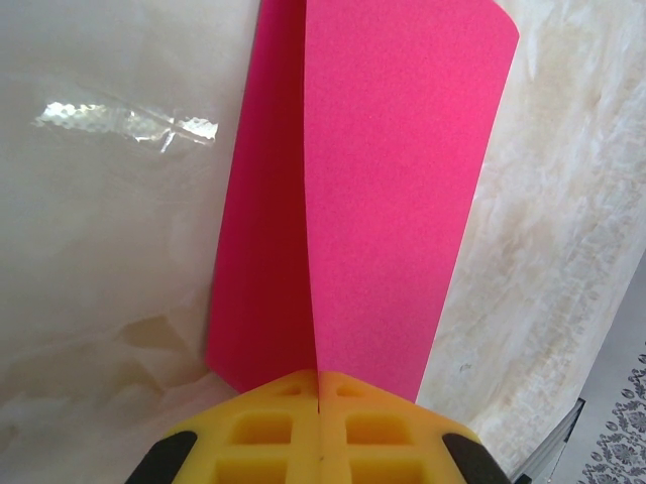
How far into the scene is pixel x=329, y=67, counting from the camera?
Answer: around 9 centimetres
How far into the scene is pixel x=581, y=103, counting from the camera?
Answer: around 19 centimetres
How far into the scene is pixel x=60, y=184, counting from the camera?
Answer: around 6 centimetres
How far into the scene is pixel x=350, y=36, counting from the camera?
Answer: around 9 centimetres
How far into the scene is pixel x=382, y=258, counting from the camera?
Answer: around 12 centimetres
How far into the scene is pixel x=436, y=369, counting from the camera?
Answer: around 19 centimetres
